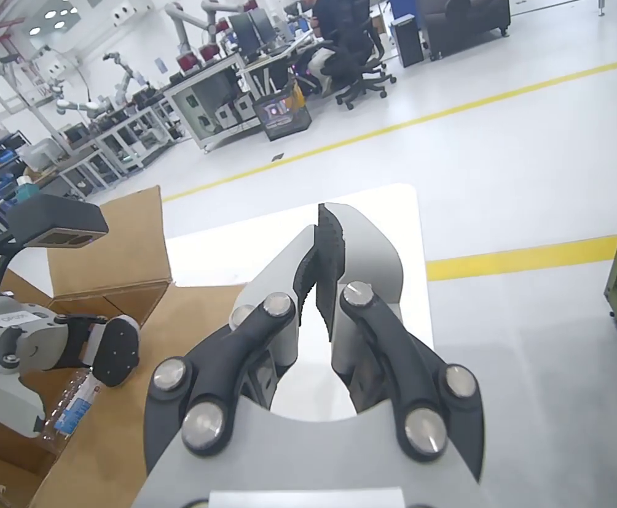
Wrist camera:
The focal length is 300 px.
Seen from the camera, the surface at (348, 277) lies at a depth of ninety-eight millimetres.
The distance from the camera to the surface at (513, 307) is nine hundred forty-two millimetres.
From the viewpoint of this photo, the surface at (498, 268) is one thousand fifty-nine millimetres away.
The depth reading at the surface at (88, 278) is four hundred twenty-five millimetres.
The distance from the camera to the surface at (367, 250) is one hundred millimetres.
